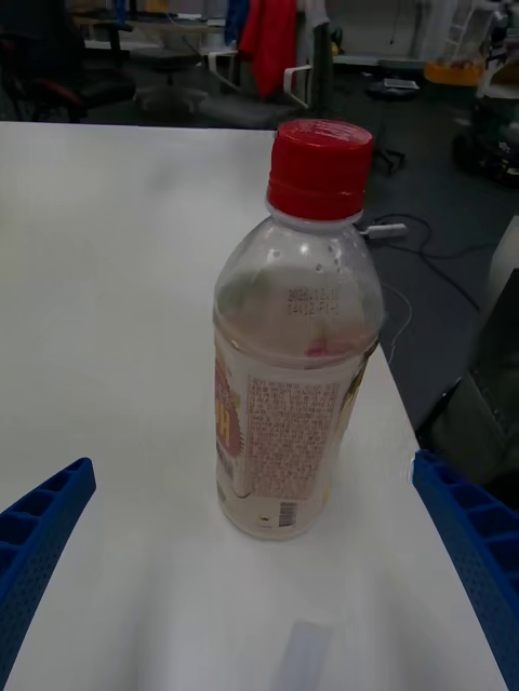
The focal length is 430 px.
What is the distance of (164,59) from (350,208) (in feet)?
12.962

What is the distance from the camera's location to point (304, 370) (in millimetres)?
152

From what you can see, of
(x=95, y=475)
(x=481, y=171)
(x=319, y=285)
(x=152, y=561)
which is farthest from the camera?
(x=481, y=171)

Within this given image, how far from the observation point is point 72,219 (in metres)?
0.510

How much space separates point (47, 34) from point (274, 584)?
2.971m

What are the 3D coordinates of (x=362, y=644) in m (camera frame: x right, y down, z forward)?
(0.052, 0.147, 0.208)

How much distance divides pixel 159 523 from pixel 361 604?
0.391 ft

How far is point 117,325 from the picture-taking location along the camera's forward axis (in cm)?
37.2

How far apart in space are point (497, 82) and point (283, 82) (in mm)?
1779

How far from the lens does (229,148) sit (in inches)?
28.79

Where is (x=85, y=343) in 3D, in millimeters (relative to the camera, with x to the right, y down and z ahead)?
(-143, -3, 353)

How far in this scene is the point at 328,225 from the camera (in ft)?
0.436

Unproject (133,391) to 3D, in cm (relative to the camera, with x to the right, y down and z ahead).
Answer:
(-9.3, 3.3, 31.9)

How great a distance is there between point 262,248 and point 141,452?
0.618 ft

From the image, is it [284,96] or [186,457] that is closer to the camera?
[186,457]

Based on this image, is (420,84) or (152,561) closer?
(152,561)

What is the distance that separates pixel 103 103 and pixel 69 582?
9.340 feet

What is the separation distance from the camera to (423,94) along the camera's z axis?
14.641 ft

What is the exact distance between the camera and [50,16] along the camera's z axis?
7.409 feet

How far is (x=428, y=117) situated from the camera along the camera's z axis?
416.0 cm

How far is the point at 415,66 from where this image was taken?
4381 mm

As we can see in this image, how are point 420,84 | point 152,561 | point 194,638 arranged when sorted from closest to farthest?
point 194,638, point 152,561, point 420,84

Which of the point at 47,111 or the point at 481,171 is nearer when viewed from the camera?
the point at 47,111
